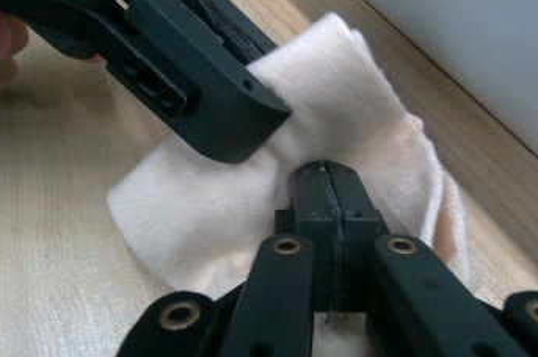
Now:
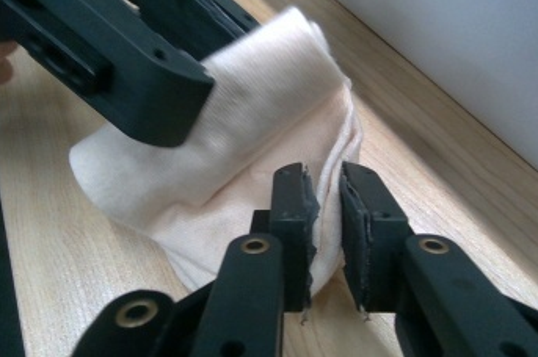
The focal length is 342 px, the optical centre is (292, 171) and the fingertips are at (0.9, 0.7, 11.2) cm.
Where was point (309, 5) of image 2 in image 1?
[339, 7]
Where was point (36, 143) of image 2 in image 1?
[23, 142]
